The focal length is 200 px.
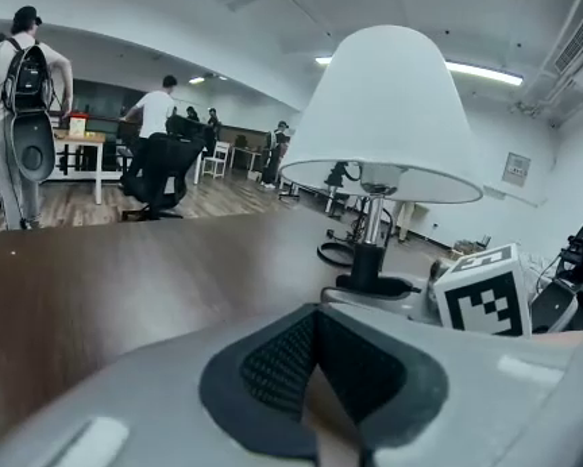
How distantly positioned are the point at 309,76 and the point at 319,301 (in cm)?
578.3

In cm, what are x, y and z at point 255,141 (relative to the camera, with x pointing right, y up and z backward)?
(-97.3, 238.6, -494.1)

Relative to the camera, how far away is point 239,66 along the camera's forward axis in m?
3.231

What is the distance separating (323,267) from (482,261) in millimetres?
423

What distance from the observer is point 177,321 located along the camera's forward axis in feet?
0.936

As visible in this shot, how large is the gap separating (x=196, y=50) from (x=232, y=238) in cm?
399.8

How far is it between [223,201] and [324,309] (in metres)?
3.231

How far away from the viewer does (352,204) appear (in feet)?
14.295

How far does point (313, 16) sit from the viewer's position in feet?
7.206

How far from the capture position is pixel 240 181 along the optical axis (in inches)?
185.60

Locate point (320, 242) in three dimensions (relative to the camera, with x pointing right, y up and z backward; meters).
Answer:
(0.100, -0.032, -0.702)

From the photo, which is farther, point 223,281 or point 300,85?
point 300,85

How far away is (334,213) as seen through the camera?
3925 millimetres

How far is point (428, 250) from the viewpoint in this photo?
320.8 cm

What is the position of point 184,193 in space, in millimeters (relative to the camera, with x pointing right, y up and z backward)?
(-1012, 349, -1791)

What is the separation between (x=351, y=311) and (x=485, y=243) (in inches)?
179.22

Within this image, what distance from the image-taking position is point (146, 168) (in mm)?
1398

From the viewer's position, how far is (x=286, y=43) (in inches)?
125.13

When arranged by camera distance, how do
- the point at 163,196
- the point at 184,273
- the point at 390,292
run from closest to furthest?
1. the point at 390,292
2. the point at 184,273
3. the point at 163,196

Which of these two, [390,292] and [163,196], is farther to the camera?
[163,196]

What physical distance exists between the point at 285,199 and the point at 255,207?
100.2 cm

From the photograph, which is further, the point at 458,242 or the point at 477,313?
the point at 458,242

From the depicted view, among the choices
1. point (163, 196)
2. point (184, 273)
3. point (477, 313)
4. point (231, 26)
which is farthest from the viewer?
point (231, 26)
